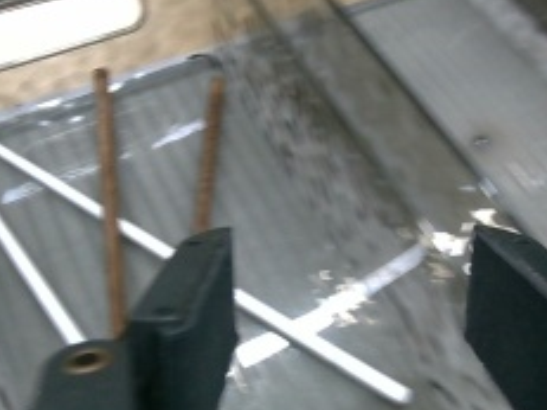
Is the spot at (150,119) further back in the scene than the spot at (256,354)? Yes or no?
yes
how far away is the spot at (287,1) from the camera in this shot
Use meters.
0.26 meters
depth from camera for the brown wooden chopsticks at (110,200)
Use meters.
0.24 meters
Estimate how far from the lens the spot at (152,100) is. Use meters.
0.29 meters
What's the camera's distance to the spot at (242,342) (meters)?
0.22 meters
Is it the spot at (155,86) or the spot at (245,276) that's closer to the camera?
the spot at (245,276)
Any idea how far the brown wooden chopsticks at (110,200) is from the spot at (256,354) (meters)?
0.10 meters
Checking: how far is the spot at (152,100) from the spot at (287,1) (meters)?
0.09 meters
